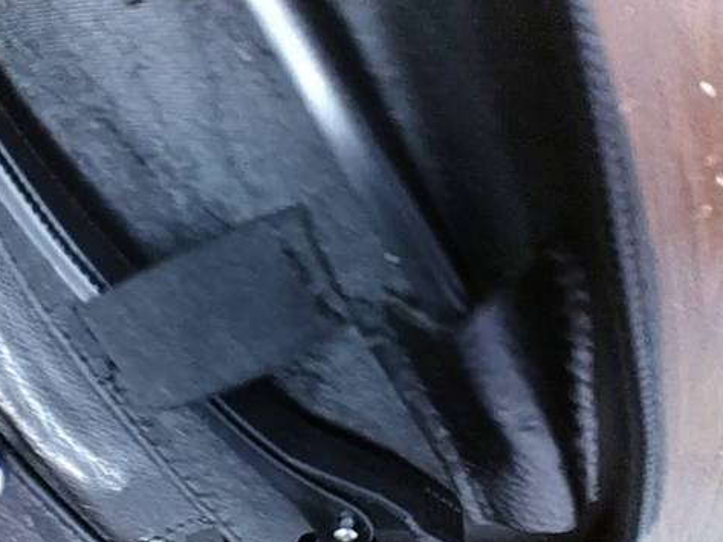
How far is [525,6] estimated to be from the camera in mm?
68

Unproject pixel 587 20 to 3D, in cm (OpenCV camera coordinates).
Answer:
(4.2, -4.5, 8.1)

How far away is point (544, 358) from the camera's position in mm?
75

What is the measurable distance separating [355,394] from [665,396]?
0.094 meters

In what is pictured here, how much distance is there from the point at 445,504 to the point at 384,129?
6.6 centimetres

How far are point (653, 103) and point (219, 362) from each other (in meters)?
0.093

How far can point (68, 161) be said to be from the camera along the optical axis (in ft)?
0.213

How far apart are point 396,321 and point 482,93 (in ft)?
0.113

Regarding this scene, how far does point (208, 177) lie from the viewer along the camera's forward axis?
0.067 m

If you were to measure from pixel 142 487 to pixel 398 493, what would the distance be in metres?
0.051

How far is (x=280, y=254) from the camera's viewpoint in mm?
66

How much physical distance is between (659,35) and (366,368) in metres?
0.085

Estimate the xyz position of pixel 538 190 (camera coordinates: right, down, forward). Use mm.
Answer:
(27, -12, 76)

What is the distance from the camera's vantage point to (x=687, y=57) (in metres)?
0.087

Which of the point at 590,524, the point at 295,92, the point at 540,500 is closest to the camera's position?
the point at 295,92

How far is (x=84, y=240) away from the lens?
6.7cm

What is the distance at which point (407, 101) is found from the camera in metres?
0.067

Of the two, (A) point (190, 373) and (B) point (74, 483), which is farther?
(B) point (74, 483)

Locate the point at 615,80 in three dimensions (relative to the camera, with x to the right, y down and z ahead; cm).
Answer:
(4.9, -3.6, 8.6)

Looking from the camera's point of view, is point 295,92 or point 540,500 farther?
point 540,500

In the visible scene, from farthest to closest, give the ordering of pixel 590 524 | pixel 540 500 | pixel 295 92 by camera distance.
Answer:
1. pixel 590 524
2. pixel 540 500
3. pixel 295 92

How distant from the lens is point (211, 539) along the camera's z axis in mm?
99

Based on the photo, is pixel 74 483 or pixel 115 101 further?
pixel 74 483
